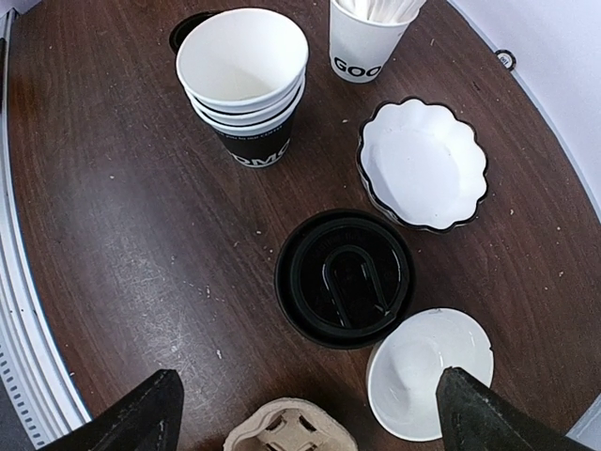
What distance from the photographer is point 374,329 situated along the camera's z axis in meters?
0.17

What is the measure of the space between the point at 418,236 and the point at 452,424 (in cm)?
24.7

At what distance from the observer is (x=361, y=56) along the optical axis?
293 mm

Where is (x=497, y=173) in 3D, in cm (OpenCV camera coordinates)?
(23.2, -6.0, 33.4)

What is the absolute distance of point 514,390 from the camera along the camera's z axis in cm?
28.2

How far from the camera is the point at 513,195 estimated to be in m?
0.33

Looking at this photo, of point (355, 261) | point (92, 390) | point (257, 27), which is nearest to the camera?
point (355, 261)

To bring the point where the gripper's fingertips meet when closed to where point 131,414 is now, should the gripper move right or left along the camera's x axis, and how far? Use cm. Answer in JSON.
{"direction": "left", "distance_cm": 4.7}

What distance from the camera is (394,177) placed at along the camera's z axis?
31.5 centimetres

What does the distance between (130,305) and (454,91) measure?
0.45 m

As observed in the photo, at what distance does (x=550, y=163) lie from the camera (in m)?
0.34

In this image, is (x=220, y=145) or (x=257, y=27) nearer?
(x=257, y=27)

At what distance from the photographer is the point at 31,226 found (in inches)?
11.52

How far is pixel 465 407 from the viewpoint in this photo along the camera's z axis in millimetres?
75

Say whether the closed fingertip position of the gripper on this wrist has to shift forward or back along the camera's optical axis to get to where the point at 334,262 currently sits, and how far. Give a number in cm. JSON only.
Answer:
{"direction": "forward", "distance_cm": 9.0}

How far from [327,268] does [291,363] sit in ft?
0.49

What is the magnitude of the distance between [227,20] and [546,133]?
43.1 centimetres

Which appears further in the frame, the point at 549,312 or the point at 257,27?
the point at 549,312

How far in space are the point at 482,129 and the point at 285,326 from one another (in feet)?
1.07

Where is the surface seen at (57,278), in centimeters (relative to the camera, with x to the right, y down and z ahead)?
(-28.1, 6.3, 28.3)

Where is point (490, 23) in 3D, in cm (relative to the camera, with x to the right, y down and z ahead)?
(29.6, -31.8, 38.0)

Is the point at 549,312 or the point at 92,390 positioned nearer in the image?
the point at 92,390

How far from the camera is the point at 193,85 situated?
191 mm

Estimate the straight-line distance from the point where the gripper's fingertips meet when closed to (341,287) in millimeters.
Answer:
92

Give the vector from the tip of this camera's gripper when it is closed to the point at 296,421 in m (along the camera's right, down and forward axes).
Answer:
(-0.010, 0.137, 0.175)

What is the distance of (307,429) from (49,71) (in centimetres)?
58.9

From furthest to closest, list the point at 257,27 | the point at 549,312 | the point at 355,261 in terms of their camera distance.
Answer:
the point at 549,312
the point at 257,27
the point at 355,261
